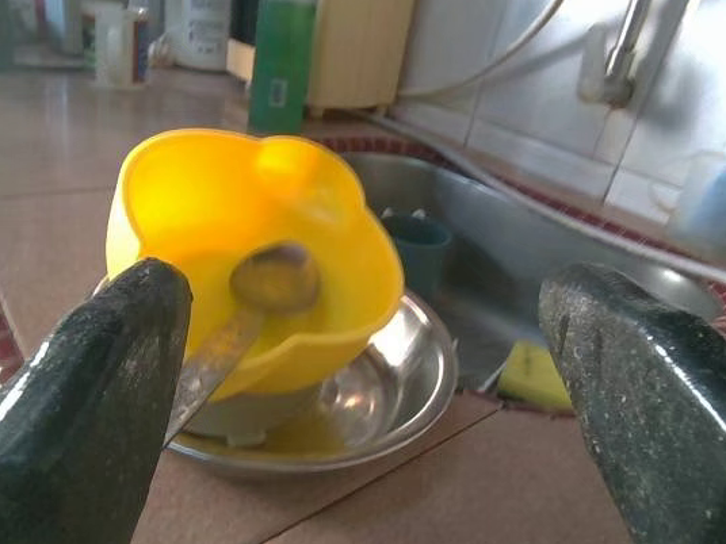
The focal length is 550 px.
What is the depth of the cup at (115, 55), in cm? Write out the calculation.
Physical size ≈ 9.7 cm
Edge pixels: (115, 2), (115, 87)
Apparent size = 87 - 2 = 85 px
Distance = focal length · physical size / apparent size = 550 · 9.7 / 85 = 62.8 cm
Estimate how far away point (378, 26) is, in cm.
68.1
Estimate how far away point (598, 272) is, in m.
0.090
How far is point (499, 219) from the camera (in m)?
0.583
